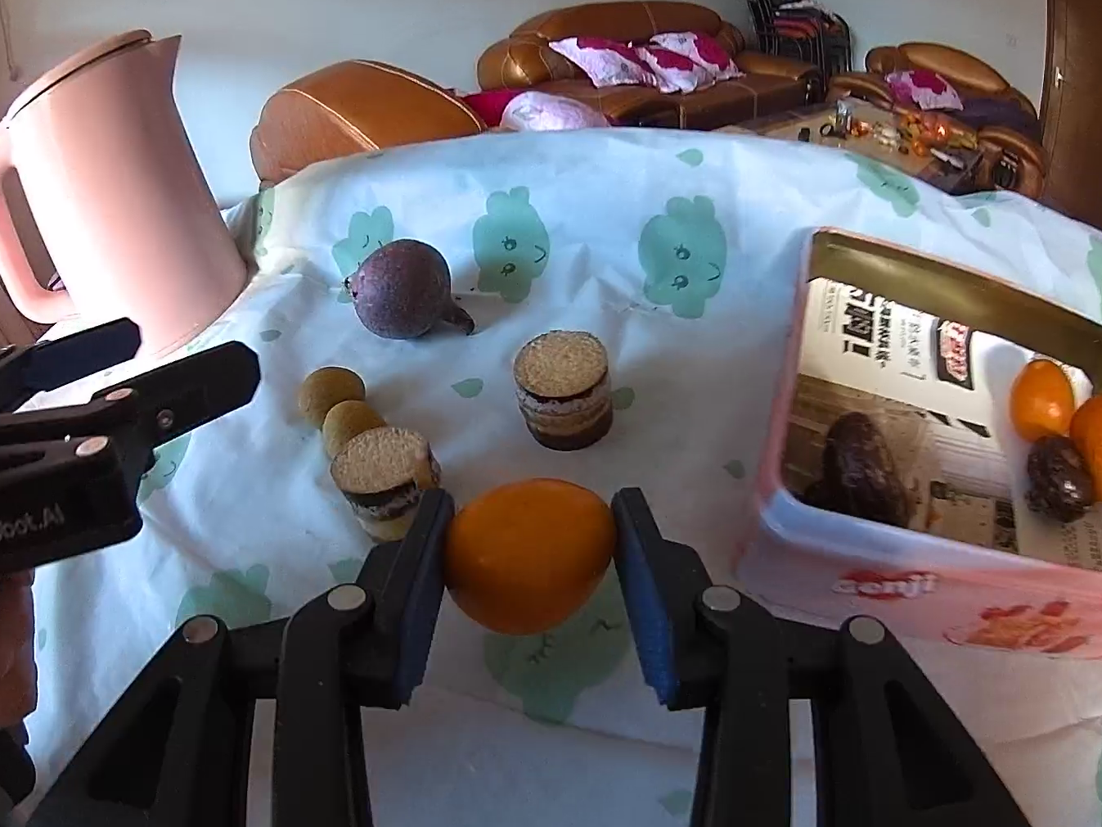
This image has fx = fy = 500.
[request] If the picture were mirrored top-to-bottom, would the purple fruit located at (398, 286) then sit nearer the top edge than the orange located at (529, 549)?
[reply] No.
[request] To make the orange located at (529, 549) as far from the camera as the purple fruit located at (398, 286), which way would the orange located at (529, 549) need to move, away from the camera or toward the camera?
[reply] Away from the camera.
